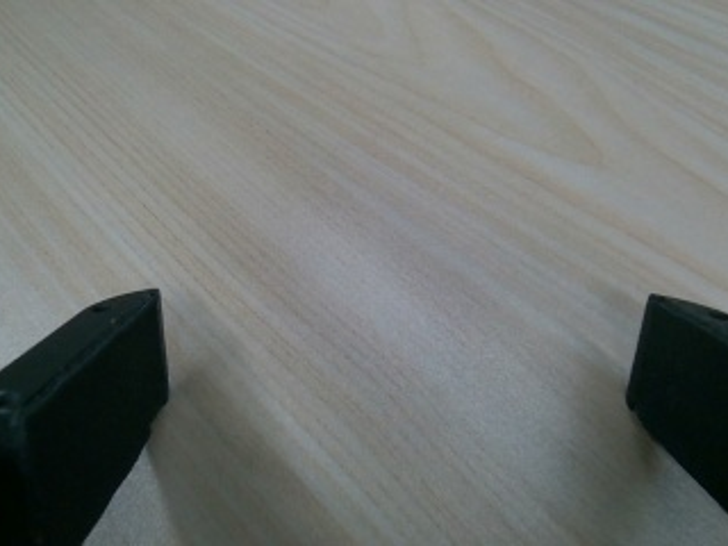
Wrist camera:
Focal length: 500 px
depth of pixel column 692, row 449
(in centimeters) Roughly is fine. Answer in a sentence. Looking through the camera, pixel column 692, row 449 is about 7 cm away.
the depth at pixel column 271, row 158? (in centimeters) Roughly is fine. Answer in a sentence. The z-distance from the camera to pixel column 271, row 158 is 13 cm.
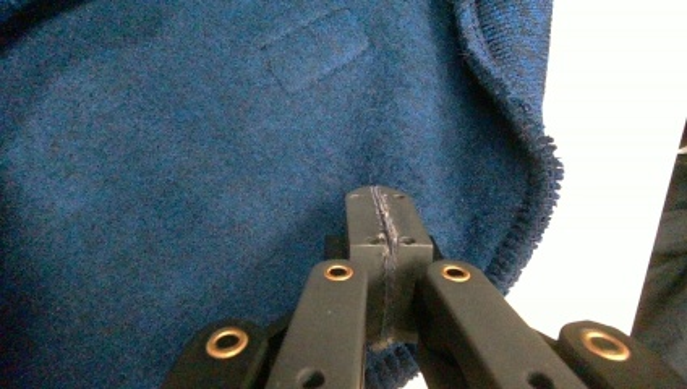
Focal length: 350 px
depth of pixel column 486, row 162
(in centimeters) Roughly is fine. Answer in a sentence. Looking through the camera, pixel column 486, row 162 is about 12 cm away.
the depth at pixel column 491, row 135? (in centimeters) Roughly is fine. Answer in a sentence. The z-distance from the camera to pixel column 491, row 135 is 12 cm.
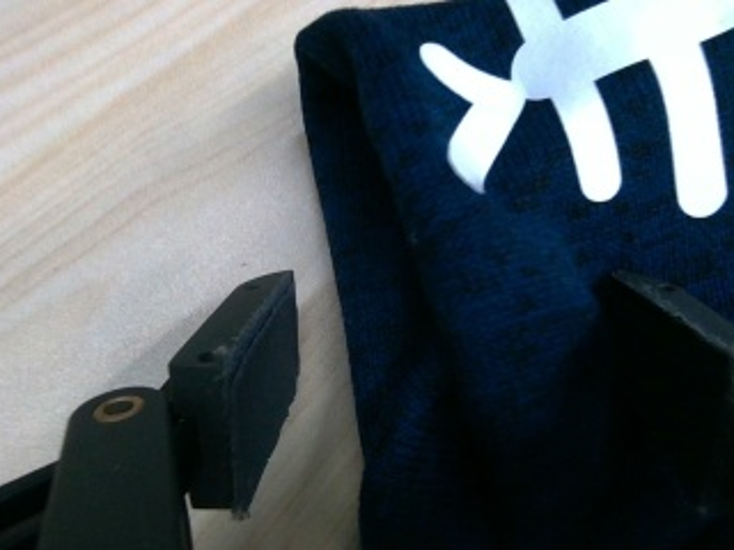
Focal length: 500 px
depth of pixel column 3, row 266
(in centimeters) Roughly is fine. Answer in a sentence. Looking through the camera, pixel column 3, row 266 is about 11 cm away.
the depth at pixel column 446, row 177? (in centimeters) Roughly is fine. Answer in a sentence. The z-distance from the camera to pixel column 446, row 177 is 9 cm.
